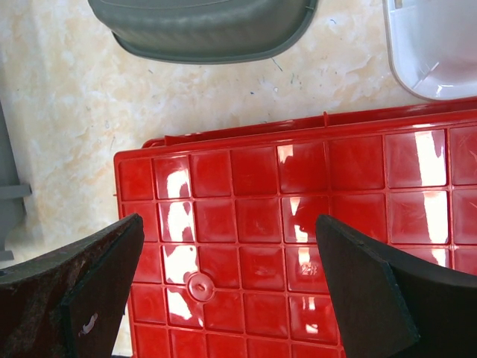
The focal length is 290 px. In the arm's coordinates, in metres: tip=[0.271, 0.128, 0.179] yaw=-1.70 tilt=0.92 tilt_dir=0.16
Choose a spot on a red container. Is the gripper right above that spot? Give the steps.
Red container: at (229, 283)
Going straight down, the gripper lands at: (271, 206)
Offset right in the image: about -0.037 m
Offset up in the image: about -0.068 m
Image right, in the arm's axes = (cos(yaw), sin(yaw)) = (cos(-1.70), sin(-1.70)) = (-0.129, -0.992)
Image up, in the arm's axes = (-sin(yaw), cos(yaw)) = (0.992, -0.129)
Move = offset right * image right + offset up * image up = -0.037 * (-0.129, -0.992) + (-0.068) * (0.992, -0.129) = (-0.063, 0.045) m
New position = tip + move = (0.271, 0.128) + (-0.063, 0.045) = (0.208, 0.173) m
Distance to move = sqrt((-0.063)^2 + 0.045^2) = 0.077 m
Lined up (within 0.02 m)? 0.077 >= 0.02, so no
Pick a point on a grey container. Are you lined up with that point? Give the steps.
Grey container: at (184, 31)
Going straight down, the gripper lands at: (271, 206)
Offset right in the image: about -0.091 m
Offset up in the image: about 0.164 m
Image right, in the arm's axes = (cos(yaw), sin(yaw)) = (cos(-1.70), sin(-1.70)) = (-0.129, -0.992)
Image up, in the arm's axes = (-sin(yaw), cos(yaw)) = (0.992, -0.129)
Move = offset right * image right + offset up * image up = -0.091 * (-0.129, -0.992) + 0.164 * (0.992, -0.129) = (0.174, 0.069) m
New position = tip + move = (0.271, 0.128) + (0.174, 0.069) = (0.445, 0.197) m
Distance to move = sqrt(0.174^2 + 0.069^2) = 0.187 m
Lined up (within 0.02 m)? 0.187 >= 0.02, so no
